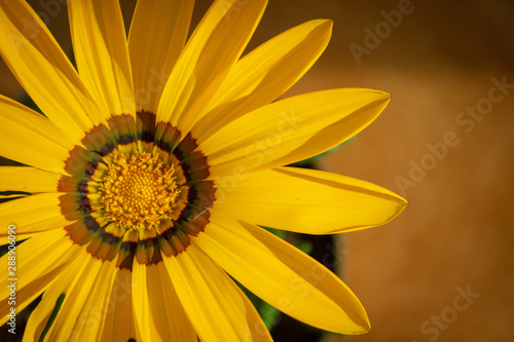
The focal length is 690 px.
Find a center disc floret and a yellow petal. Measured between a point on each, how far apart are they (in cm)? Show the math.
Center disc floret: pixel (138, 190), depth ≈ 11.6 cm
Yellow petal: pixel (306, 200), depth ≈ 10.4 cm
Offset in the image plane ≈ 2.7 cm
Depth offset = 11.6 - 10.4 = 1.2 cm
Straight-line distance = sqrt(offset in the image plane^2 + depth offset^2) = sqrt(2.7^2 + 1.2^2) = 3.0 cm
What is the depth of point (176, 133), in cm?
11.2
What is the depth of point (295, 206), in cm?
10.5
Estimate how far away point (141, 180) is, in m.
0.116
